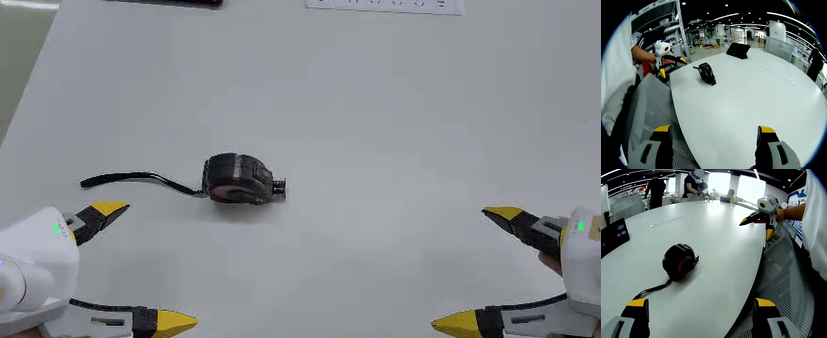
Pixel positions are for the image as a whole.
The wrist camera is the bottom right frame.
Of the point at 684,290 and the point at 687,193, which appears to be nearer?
the point at 684,290

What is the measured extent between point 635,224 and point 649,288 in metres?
0.636

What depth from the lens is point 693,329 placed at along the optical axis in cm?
14.1

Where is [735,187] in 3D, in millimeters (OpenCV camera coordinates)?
(1343, -3704, 4051)

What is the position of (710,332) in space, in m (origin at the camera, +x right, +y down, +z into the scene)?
(-0.002, 0.170, 0.141)

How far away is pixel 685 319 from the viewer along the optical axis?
0.155 metres

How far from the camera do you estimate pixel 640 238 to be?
351 mm

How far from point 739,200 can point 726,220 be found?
438.9 cm

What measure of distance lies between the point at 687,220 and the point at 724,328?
0.607m

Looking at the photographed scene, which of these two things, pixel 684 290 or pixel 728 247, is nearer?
pixel 684 290

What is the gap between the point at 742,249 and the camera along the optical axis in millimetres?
394

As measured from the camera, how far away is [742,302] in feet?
0.678

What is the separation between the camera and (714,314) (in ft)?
0.578

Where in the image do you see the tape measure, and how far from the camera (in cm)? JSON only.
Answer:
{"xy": [679, 261], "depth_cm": 18.7}

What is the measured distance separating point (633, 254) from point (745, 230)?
66.7 centimetres

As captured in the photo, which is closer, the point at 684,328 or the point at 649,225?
the point at 684,328

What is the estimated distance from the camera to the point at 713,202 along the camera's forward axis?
1.433 meters

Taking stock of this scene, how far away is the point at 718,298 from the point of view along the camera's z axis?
210 mm
